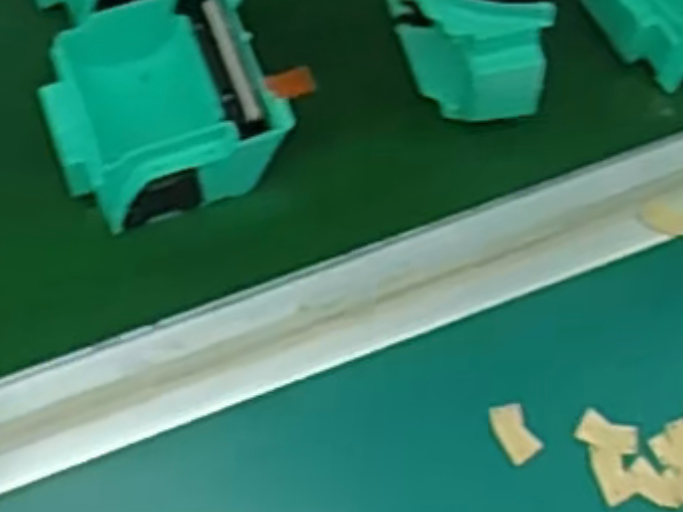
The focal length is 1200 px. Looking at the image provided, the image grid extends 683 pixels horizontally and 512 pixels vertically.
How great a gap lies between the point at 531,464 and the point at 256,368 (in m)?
0.103

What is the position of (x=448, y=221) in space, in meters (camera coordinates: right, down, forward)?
(0.040, -0.013, 0.450)

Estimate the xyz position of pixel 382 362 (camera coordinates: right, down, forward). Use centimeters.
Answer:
(1.5, 3.8, 42.8)

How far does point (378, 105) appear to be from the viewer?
18.66 inches

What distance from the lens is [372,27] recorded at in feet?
1.592

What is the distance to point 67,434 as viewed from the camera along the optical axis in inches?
16.90

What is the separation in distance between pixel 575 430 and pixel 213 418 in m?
0.128

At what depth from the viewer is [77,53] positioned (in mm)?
451

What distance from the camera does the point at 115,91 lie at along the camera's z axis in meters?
0.450

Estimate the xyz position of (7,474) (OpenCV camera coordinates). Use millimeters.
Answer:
(-114, 75, 424)

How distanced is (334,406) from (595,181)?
0.130 m

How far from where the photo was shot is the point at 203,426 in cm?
43.1

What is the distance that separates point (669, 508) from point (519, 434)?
57 millimetres

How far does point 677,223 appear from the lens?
0.442 metres

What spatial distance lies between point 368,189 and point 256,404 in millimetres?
94

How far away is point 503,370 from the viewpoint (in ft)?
1.385

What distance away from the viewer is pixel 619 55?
47.1cm

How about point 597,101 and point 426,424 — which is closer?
point 426,424

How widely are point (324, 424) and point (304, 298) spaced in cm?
4.6
